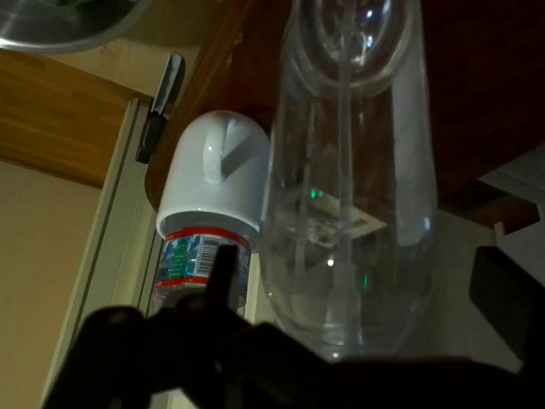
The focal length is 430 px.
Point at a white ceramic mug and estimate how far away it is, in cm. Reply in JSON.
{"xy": [219, 162], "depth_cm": 28.3}
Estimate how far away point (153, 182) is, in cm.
48.0
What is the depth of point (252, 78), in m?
0.318
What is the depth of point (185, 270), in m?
0.280
